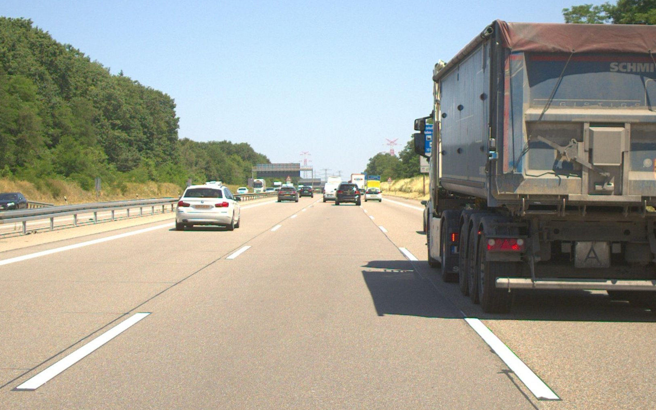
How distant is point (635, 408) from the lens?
31.5 ft

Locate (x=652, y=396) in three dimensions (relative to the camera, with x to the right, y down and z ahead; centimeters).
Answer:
(236, 138, 1013)

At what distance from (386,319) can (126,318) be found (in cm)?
288

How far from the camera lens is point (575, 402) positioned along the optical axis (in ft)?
32.0

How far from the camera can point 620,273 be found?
49.2ft

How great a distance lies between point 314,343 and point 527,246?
8.83ft

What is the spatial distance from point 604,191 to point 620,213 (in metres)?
1.67

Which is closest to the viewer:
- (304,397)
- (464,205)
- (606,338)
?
(304,397)

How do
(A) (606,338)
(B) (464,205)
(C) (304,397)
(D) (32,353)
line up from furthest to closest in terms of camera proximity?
1. (B) (464,205)
2. (A) (606,338)
3. (D) (32,353)
4. (C) (304,397)

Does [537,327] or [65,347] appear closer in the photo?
[65,347]

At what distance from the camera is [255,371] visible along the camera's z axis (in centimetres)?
1116

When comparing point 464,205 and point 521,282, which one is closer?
point 521,282

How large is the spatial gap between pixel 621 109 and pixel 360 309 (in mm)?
4269

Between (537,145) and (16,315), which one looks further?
(16,315)

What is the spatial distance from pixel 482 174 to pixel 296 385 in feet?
25.9

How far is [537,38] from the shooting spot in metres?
14.1

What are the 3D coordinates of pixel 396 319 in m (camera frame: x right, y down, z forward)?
(0.77, 1.28, 15.59)

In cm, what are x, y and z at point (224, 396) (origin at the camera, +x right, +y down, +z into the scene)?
(-73, 135, 986)

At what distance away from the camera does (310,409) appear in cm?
922

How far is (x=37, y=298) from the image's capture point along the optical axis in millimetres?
17733

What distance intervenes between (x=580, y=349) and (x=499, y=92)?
3.67 m

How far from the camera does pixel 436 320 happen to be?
1555 centimetres

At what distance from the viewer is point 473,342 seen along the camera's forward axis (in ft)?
43.9
